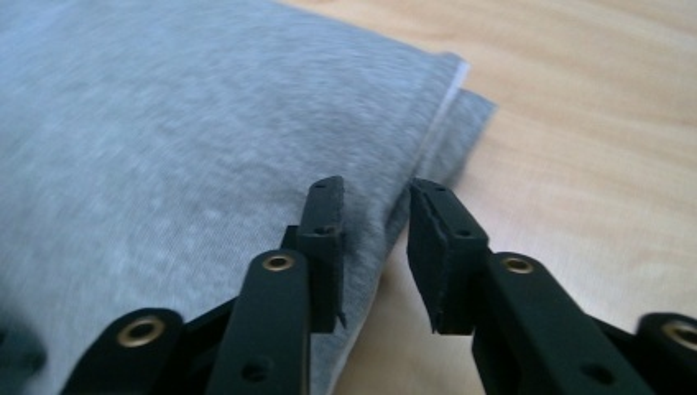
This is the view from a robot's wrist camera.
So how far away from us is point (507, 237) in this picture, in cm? The depth is 13.1 cm.
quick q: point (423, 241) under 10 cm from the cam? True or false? True.
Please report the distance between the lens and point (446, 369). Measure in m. Its depth is about 0.113 m.
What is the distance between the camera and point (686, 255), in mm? Close to 127 mm.
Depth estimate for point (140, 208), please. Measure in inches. Its depth is about 3.7 in.
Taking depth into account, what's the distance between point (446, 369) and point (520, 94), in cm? I get 12.0 cm.
